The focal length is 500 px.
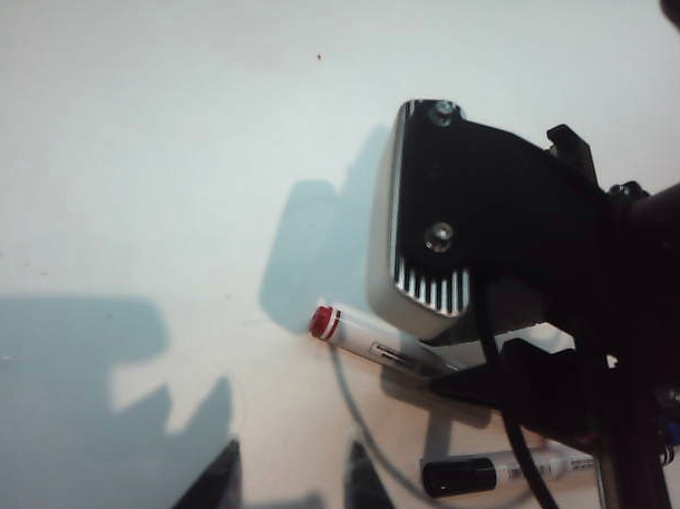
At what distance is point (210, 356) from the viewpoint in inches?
8.95

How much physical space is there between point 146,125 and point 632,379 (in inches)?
9.07

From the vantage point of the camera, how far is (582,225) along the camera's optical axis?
0.488ft

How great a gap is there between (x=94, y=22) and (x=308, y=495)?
0.250 meters

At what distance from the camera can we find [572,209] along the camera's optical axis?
15.0cm

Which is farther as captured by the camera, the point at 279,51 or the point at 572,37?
the point at 572,37

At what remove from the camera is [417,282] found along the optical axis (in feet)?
0.407

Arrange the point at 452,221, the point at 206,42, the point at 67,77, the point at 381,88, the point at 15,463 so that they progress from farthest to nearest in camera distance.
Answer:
the point at 381,88 → the point at 206,42 → the point at 67,77 → the point at 15,463 → the point at 452,221

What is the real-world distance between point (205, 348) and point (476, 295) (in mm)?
140

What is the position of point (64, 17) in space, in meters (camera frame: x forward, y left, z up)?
(0.253, 0.137, 0.118)

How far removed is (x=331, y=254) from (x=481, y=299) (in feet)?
0.436

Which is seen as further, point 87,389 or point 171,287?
point 171,287

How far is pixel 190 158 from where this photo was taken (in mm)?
252

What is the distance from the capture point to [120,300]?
8.79 inches

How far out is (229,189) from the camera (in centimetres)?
25.3

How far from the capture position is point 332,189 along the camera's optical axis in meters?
0.271

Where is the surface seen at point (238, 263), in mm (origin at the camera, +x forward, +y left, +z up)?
(244, 49, -4)

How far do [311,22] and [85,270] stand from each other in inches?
7.36

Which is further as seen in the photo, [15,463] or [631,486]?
[15,463]

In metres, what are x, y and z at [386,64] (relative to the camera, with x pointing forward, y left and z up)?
(0.307, -0.028, 0.115)

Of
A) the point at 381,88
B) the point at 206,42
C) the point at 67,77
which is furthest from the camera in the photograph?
the point at 381,88

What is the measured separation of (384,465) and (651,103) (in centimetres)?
32.5

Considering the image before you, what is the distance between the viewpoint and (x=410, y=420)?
0.246m
